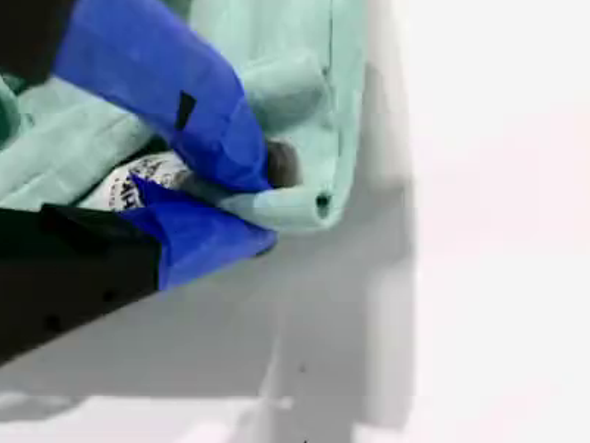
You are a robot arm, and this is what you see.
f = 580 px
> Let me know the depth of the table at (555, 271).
10.9 centimetres
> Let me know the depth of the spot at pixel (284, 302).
13.6 centimetres
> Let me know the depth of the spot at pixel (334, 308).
12.9 centimetres
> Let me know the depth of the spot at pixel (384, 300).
12.4 centimetres
